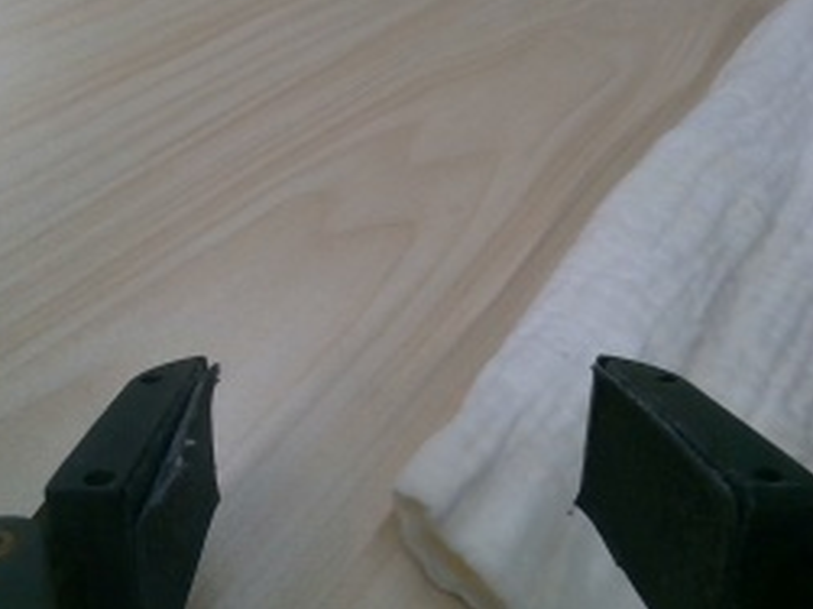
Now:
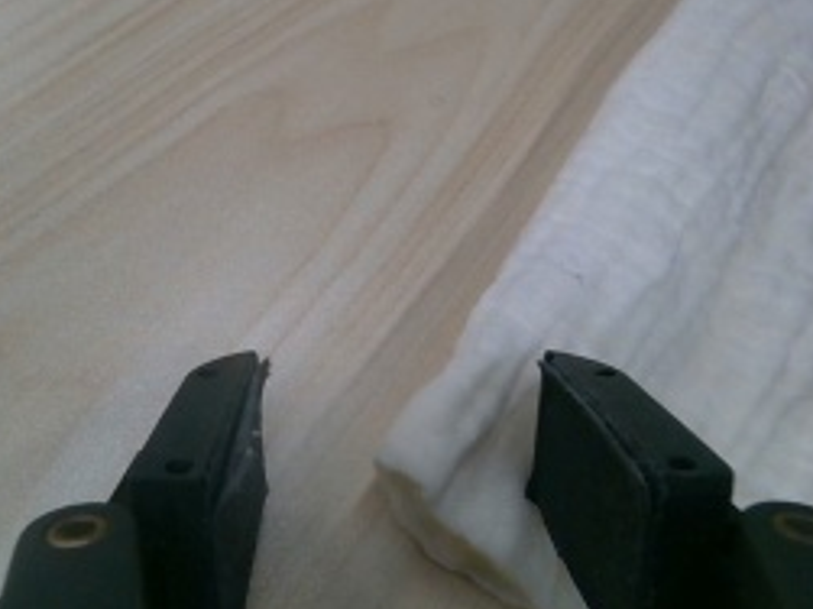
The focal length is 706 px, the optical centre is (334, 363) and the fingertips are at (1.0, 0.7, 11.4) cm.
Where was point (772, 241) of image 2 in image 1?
[729, 340]
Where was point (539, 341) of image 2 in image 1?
[531, 401]
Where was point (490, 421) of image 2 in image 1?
[490, 461]
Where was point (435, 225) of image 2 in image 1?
[449, 312]
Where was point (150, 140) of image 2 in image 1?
[217, 228]
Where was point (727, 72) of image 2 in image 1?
[694, 200]
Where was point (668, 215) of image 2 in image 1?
[641, 312]
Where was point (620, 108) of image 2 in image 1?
[604, 223]
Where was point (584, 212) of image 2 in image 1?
[572, 305]
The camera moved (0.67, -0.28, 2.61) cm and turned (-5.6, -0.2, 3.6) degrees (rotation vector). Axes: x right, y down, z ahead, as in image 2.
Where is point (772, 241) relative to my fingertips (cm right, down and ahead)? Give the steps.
Same point in image 1: (729, 340)
Lens distortion: small
Corrected for the turn = (729, 340) rotated by (5.6, 0.2, -3.6) degrees = (732, 245)
Shift in x = 732 - 772 = -40 px
Pixels from centre = 732 - 334 = 398 px
Depth = (focal length * move right - pixels from centre * move ahead) / shift = (706 * 0.67 - 398 * 2.61) / (-40) = (473.02 - 1038.78) / (-40) = -565.76 / (-40) = 14.1 cm
Right of the camera = (x - centre x) * depth / focal length = (772 - 334) * 14.1 / 706 = 8.7 cm
Down from the camera = (y - centre y) * depth / focal length = (241 - 363) * 14.1 / 706 = -2.4 cm
Offset = (right, down, depth) - fingertips = (8.7, -2.4, 14.1) - (1.0, 0.7, 11.4) = (7.7, -3.1, 2.7) cm
If I closed now, would that point be between the fingertips? no
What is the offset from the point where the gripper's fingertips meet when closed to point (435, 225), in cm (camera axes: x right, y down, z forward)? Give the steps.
Same point in image 1: (449, 312)
Lens distortion: small
Corrected for the turn = (449, 312) rotated by (5.6, 0.2, -3.6) degrees = (447, 235)
Shift in x = 447 - 435 = 12 px
Pixels from centre = 447 - 334 = 113 px
Depth = (focal length * move right - pixels from centre * move ahead) / shift = (706 * 0.67 - 113 * 2.61) / 12 = (473.02 - 294.93) / 12 = 178.09 / 12 = 14.8 cm
Right of the camera = (x - centre x) * depth / focal length = (435 - 334) * 14.8 / 706 = 2.1 cm
Down from the camera = (y - centre y) * depth / focal length = (225 - 363) * 14.8 / 706 = -2.9 cm
Offset = (right, down, depth) - fingertips = (2.1, -2.9, 14.8) - (1.0, 0.7, 11.4) = (1.1, -3.6, 3.4) cm
If I closed now, would that point be between the fingertips? no
